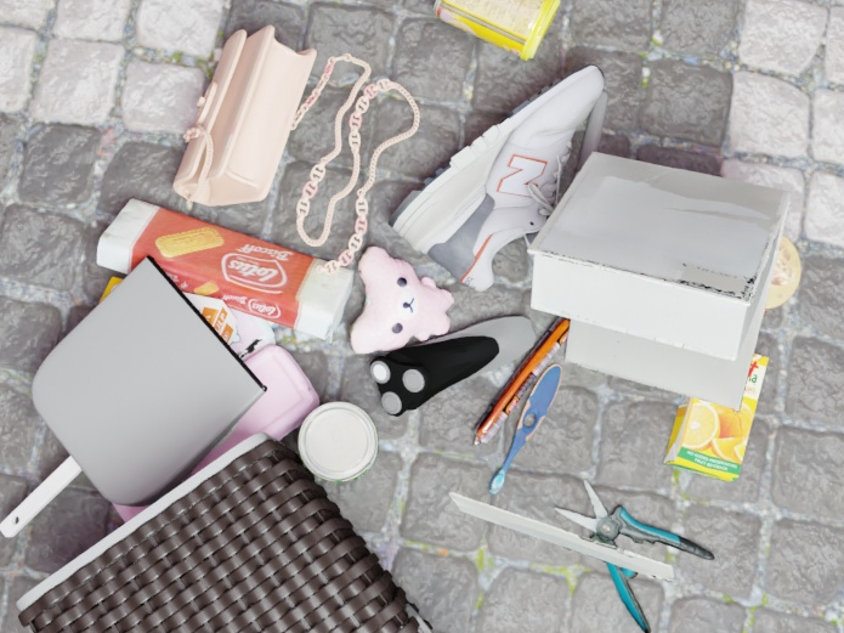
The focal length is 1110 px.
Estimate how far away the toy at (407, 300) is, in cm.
102.1
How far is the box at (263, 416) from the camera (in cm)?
99.2
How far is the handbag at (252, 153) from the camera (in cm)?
104.0
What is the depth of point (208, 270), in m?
0.992
